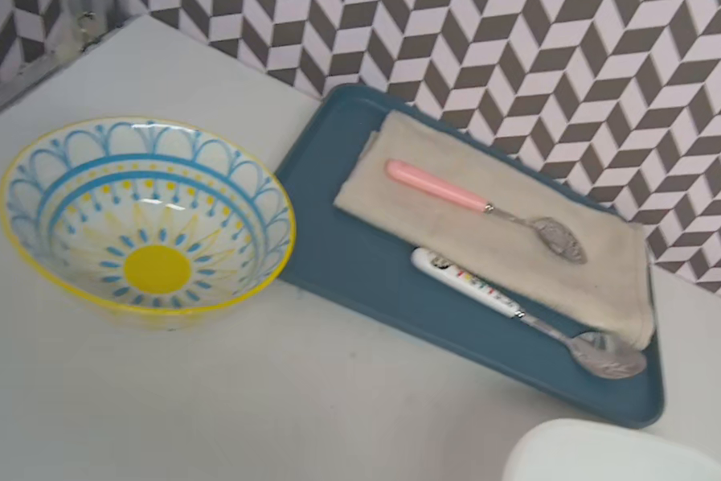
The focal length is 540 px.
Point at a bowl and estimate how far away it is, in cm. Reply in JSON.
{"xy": [149, 215], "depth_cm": 31.4}
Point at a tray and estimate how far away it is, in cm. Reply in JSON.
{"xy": [352, 265], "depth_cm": 36.6}
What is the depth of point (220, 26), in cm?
45.2
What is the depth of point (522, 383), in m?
0.358
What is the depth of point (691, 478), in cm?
29.8
